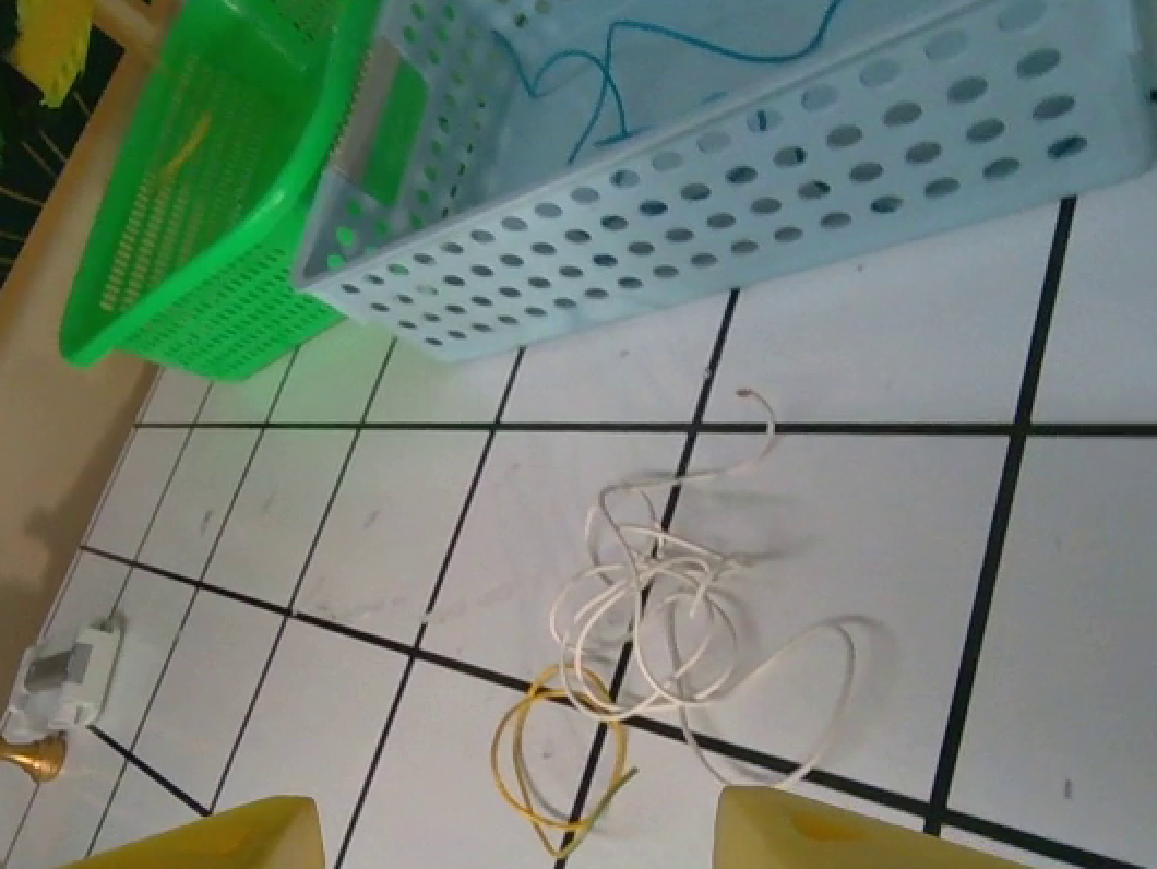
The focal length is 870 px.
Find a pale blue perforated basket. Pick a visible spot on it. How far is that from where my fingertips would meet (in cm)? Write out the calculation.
Where the fingertips would meet: at (514, 838), depth: about 9.3 cm
Pale blue perforated basket: at (944, 108), depth: about 21.1 cm
Forward = object depth - fingertip depth = 21.1 - 9.3 = 11.8 cm
Right of the fingertips: about 10.9 cm
Down from the fingertips: about -13.6 cm
Distance = sqrt(forward^2 + right^2 + down^2) = sqrt(11.8^2 + 10.9^2 + (-13.6)^2) = 21.0 cm
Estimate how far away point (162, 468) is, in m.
0.59
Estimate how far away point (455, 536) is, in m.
0.36
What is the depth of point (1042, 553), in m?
0.21
